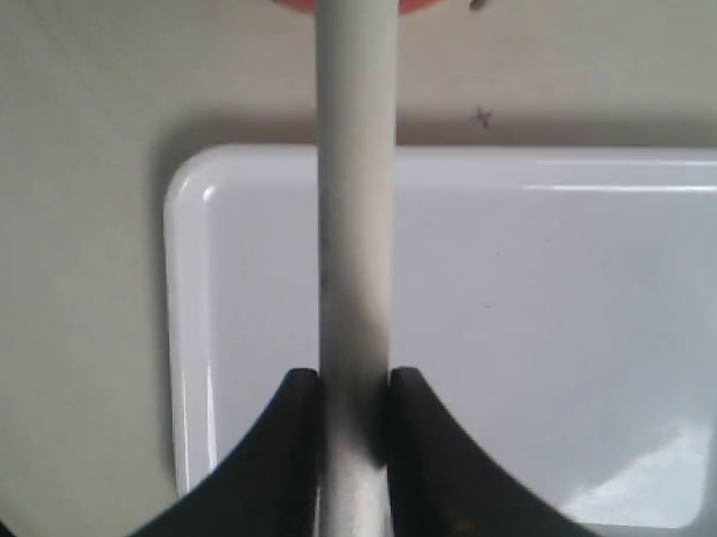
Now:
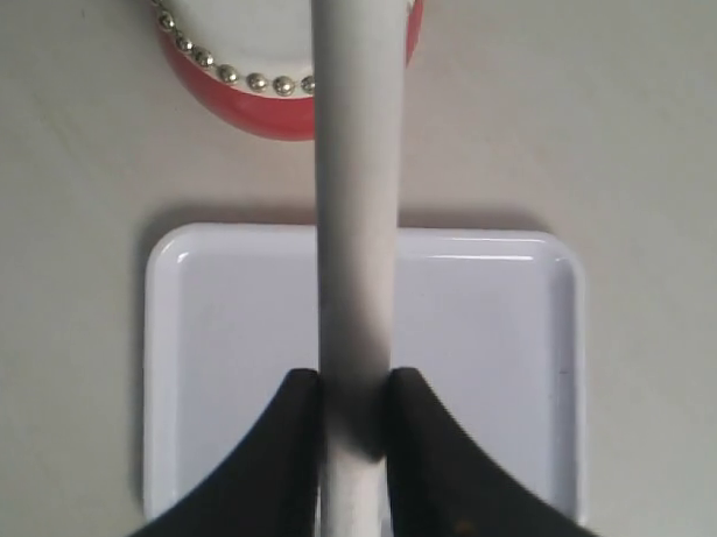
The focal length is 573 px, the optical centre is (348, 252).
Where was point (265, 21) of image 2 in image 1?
out of view
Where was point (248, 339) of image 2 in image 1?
[299, 300]
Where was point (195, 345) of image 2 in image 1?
[231, 304]
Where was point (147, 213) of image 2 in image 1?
[163, 129]
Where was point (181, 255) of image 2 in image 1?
[206, 190]
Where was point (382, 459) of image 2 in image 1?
moved
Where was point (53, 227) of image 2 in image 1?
[46, 147]
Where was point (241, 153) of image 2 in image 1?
[287, 41]
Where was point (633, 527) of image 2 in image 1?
out of view
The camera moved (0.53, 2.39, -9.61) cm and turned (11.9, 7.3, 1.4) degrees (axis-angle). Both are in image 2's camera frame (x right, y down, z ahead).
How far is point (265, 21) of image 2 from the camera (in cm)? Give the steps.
In image 1: out of view, so can't triangulate
Depth ~ 24.5 cm
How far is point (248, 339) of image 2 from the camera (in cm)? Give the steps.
In image 1: (299, 300)
Lens distortion: small
Corrected for the turn = (299, 300) rotated by (-11.9, -7.3, -1.4) degrees = (223, 428)
Shift in y = 428 - 339 = 89 px
Pixels from centre = 428 - 252 = 176 px
Depth = (focal length * move down - pixels from centre * move ahead) / shift = (573 * 2.39 - 176 * (-9.61)) / 89 = (1369.47 - (-1691.36)) / 89 = 3060.83 / 89 = 34.4 cm
